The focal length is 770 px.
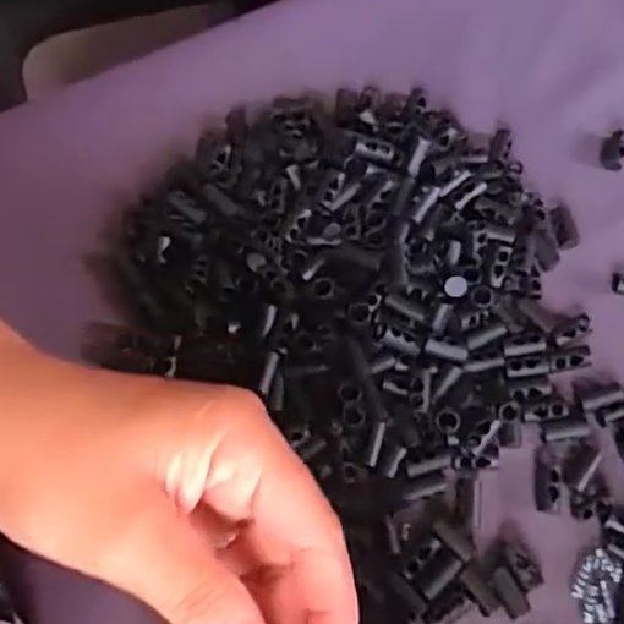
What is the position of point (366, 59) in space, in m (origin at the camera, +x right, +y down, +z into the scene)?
(0.027, -0.127, 0.379)

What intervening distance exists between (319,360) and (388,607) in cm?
9.8

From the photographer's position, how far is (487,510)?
0.301 metres

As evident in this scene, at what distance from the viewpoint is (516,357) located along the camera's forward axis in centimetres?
31.6

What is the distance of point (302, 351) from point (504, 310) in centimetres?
9.1

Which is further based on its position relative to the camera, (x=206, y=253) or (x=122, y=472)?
(x=206, y=253)

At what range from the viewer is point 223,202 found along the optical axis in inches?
13.35

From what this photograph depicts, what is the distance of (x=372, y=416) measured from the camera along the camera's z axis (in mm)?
308

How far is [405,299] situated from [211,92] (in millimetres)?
149

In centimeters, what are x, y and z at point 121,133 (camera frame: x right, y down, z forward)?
(-9.1, -8.6, 37.1)

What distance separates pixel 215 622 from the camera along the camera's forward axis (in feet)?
0.733

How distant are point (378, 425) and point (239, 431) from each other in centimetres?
9.3

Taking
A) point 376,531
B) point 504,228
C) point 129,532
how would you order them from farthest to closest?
point 504,228 > point 376,531 > point 129,532

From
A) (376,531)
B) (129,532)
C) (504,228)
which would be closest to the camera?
(129,532)

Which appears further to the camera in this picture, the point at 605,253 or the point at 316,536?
the point at 605,253

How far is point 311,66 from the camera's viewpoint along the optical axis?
0.379 metres

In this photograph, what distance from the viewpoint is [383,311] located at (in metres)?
0.318

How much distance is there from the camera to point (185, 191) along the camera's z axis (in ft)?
1.122

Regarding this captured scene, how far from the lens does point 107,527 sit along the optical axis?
21.6 cm

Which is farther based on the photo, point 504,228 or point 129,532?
point 504,228

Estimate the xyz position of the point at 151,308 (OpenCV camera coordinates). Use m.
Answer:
(-0.067, -0.002, 0.328)

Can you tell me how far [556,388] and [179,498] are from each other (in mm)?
163

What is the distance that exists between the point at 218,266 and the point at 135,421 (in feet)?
0.387
